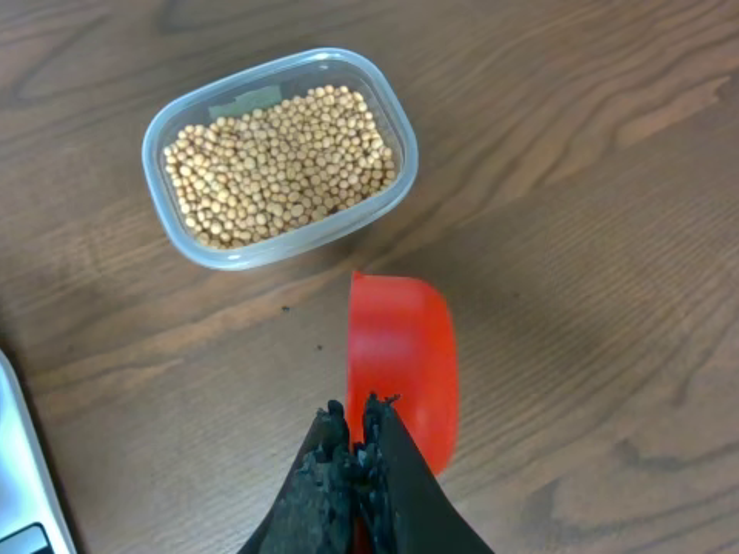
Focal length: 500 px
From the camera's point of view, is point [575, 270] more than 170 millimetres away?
yep
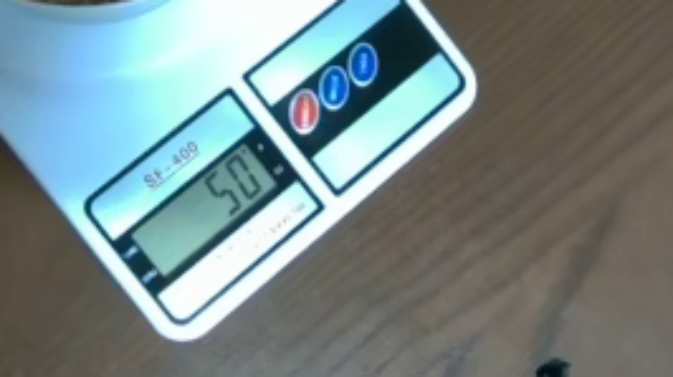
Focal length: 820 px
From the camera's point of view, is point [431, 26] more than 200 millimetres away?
yep
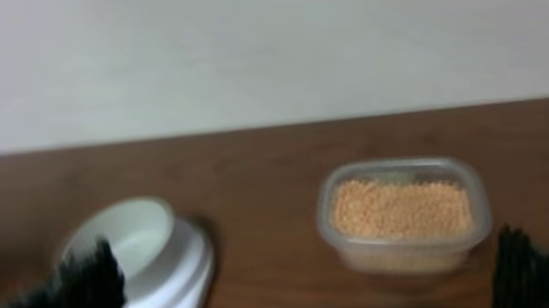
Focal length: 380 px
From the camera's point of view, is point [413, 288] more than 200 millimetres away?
yep
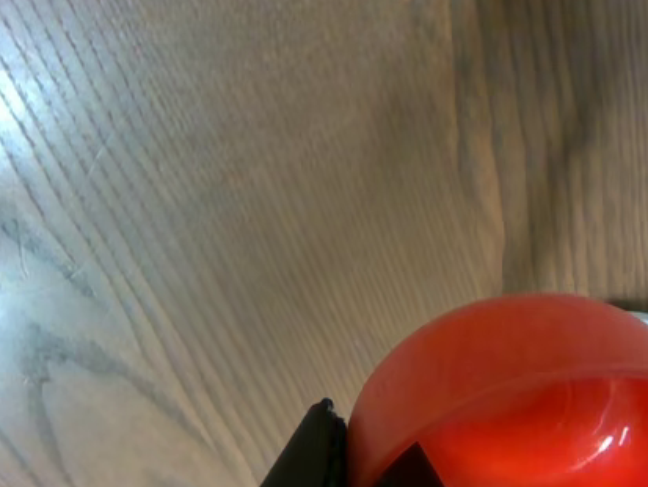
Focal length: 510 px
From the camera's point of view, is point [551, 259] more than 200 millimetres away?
yep
